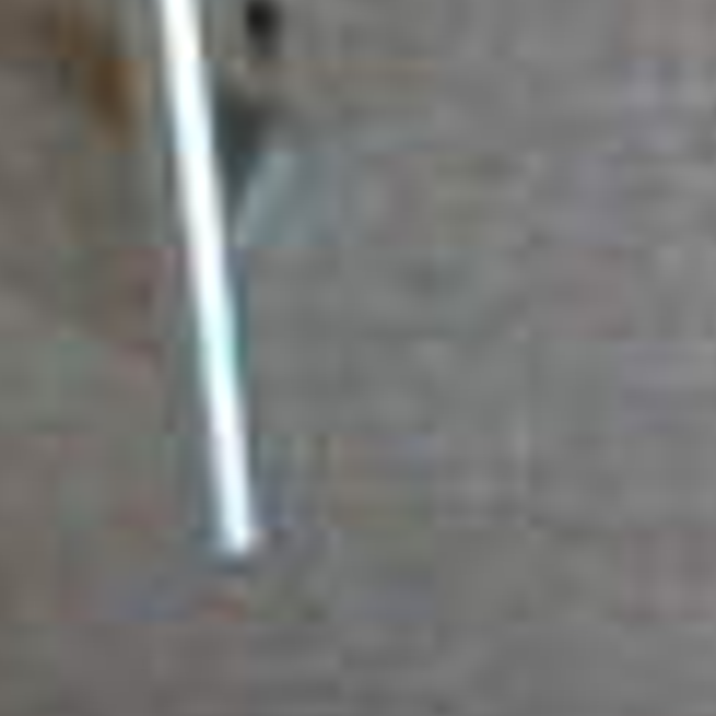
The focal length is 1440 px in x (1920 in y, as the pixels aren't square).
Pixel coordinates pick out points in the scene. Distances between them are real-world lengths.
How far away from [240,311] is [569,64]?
0.206 ft

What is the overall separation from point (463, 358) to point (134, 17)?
0.069 metres

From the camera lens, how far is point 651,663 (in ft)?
0.856

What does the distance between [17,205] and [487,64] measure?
0.085 metres

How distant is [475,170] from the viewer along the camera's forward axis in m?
0.235

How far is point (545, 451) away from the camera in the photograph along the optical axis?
250 millimetres

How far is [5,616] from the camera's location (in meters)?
0.285

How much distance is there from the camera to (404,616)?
26.7 centimetres

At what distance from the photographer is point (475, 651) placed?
267 millimetres

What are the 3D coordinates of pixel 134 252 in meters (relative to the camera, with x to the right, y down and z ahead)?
(-0.039, -0.014, 0.252)

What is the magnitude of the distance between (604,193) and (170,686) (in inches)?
4.46

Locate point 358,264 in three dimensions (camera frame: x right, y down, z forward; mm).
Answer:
(0, -12, 245)

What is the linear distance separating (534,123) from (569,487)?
0.163 ft

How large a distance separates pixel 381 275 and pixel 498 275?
1.9 cm

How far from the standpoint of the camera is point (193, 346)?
24.1 cm

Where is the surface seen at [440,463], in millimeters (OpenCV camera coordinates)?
(14, 14, 255)

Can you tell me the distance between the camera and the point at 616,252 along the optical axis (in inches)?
9.28

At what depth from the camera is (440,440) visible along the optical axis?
253 millimetres
